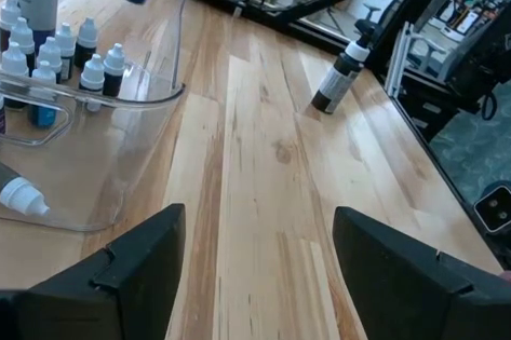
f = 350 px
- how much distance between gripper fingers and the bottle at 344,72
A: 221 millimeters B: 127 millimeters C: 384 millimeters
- C
